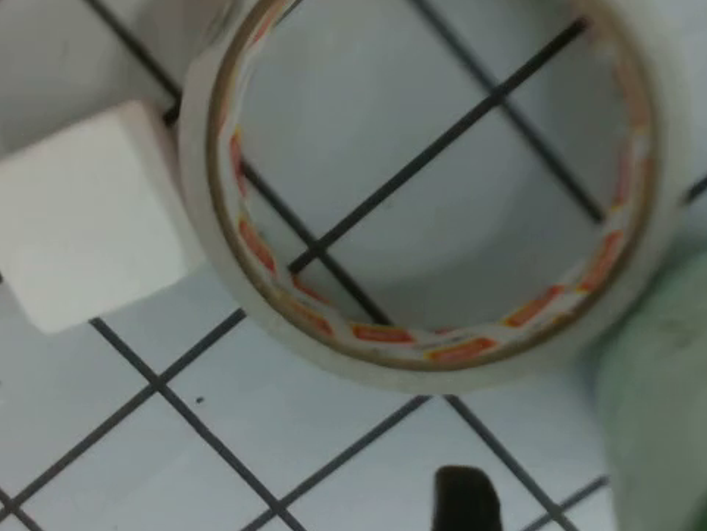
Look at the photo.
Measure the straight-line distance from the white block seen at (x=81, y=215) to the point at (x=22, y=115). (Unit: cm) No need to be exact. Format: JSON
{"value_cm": 4}
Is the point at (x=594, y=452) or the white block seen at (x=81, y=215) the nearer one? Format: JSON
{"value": "white block seen at (x=81, y=215)"}
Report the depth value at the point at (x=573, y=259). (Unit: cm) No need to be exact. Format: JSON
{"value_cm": 19}
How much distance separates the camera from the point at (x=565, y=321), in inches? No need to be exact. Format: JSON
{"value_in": 7}
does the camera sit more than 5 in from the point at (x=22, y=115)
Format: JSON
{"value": true}
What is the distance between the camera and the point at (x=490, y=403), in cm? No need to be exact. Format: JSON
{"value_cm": 20}
